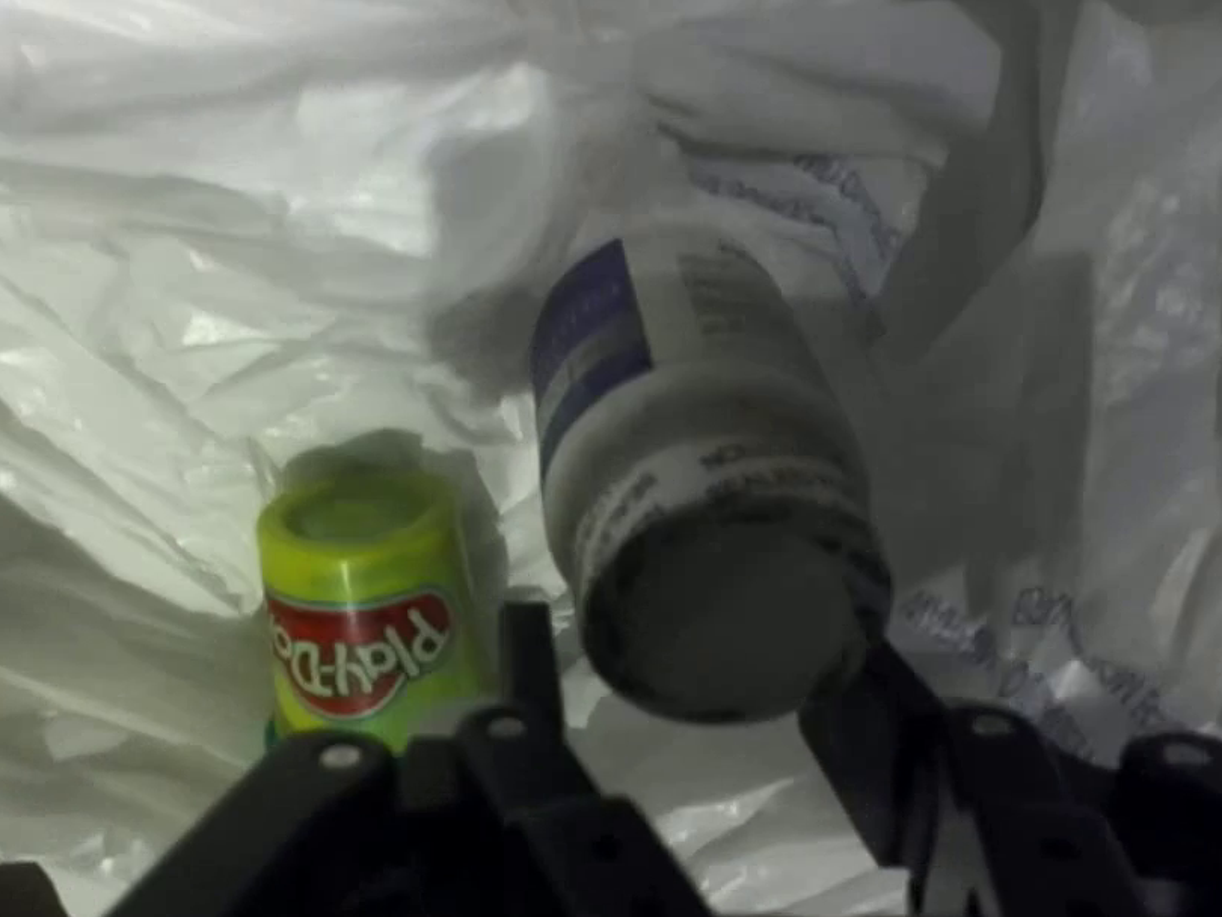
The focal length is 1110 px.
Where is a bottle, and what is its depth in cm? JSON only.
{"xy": [703, 483], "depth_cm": 13.3}
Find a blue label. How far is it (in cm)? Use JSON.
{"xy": [590, 337], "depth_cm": 16.5}
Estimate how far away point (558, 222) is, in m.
0.188
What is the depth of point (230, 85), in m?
0.175
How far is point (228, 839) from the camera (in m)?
0.104
